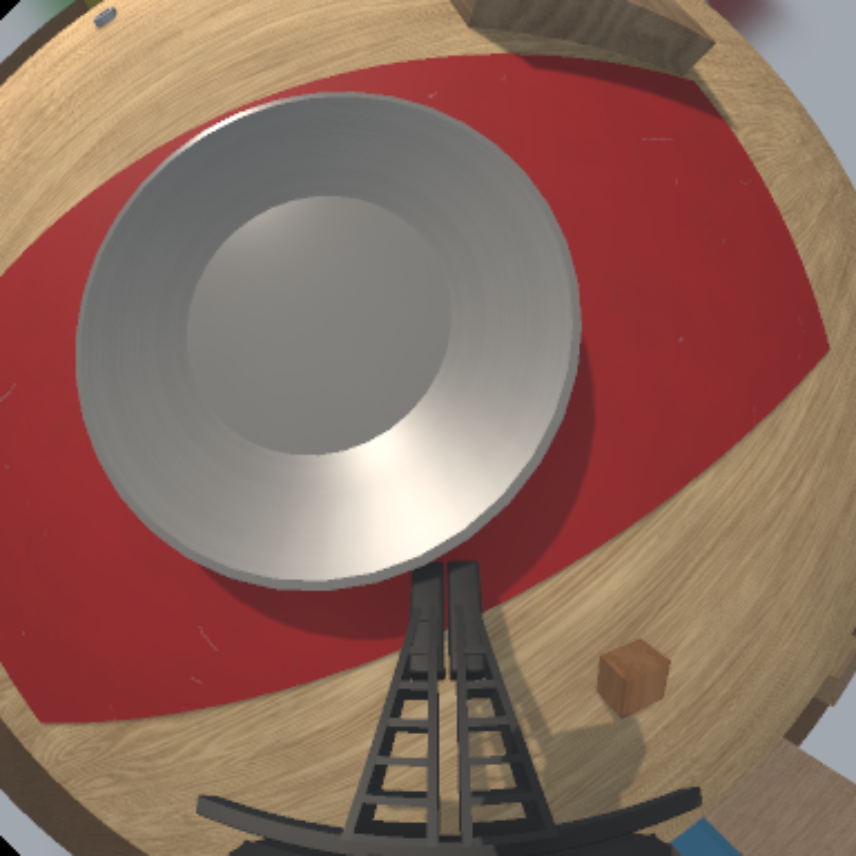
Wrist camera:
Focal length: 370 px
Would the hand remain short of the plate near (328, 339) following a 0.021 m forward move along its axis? yes
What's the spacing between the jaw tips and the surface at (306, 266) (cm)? 10.5 cm
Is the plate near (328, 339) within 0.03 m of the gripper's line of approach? no
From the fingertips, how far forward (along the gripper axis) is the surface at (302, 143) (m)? 0.080 m
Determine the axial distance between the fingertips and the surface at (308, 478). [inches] 0.6 in
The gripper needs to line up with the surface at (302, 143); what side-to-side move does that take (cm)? left: 4.8 cm
